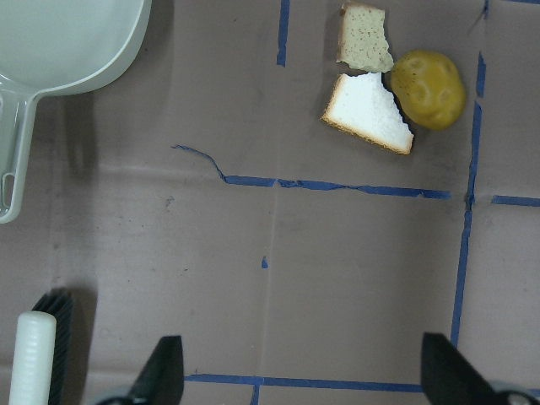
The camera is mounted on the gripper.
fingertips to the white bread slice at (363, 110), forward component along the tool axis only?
29.9 centimeters
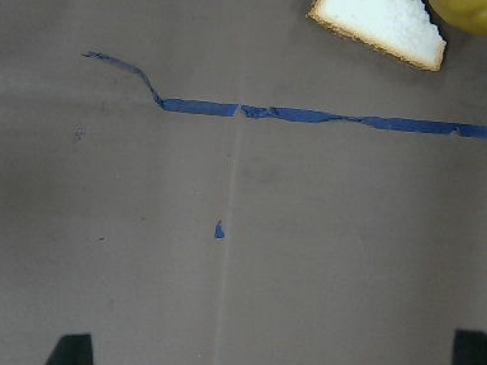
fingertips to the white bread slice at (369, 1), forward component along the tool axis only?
30.0 centimeters
